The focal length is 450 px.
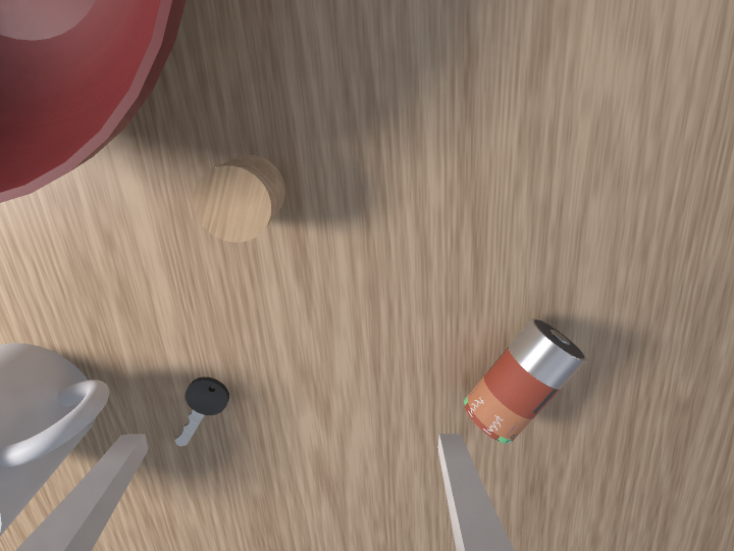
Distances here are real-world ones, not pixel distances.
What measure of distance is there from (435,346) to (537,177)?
0.104 meters

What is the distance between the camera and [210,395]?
0.865 ft

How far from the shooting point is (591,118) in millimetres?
209

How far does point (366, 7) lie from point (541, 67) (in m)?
0.081

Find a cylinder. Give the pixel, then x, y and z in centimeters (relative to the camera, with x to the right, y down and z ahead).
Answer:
(239, 198), at (-5.3, -3.2, 18.9)

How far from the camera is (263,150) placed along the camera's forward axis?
8.46 inches

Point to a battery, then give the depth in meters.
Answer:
[523,381], 0.227 meters

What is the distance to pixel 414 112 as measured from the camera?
208 millimetres

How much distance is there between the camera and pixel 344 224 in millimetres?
228

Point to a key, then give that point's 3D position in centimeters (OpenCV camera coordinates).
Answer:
[202, 404], at (-9.7, 7.6, 26.6)

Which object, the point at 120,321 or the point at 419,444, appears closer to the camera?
the point at 120,321

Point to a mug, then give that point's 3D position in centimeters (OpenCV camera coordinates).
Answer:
(34,409), at (-16.7, 6.7, 22.7)

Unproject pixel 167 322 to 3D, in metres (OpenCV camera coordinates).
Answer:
(-0.110, 0.026, 0.250)

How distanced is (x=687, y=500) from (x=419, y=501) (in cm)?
17.6

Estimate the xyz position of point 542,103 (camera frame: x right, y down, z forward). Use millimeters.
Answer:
(80, -79, 206)

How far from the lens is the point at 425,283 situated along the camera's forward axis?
240 millimetres

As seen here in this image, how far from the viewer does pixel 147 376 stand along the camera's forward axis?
263 millimetres

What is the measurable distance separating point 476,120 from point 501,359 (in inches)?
4.82

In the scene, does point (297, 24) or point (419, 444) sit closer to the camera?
point (297, 24)

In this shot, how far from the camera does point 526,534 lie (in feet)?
1.016

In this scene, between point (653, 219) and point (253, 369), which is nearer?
point (653, 219)
